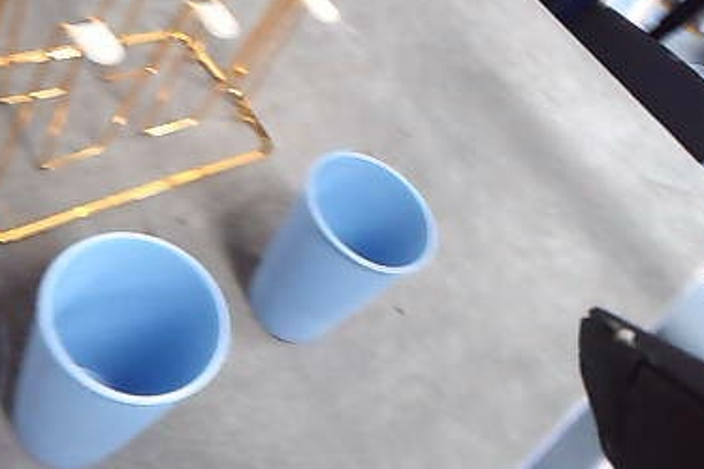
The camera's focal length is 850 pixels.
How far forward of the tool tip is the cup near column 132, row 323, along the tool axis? 259 mm.
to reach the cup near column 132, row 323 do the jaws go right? No.
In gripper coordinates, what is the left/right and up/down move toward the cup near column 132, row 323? 81 mm left, 151 mm down.
